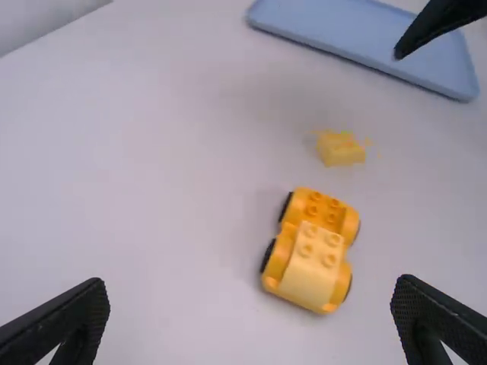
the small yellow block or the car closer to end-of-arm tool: The car
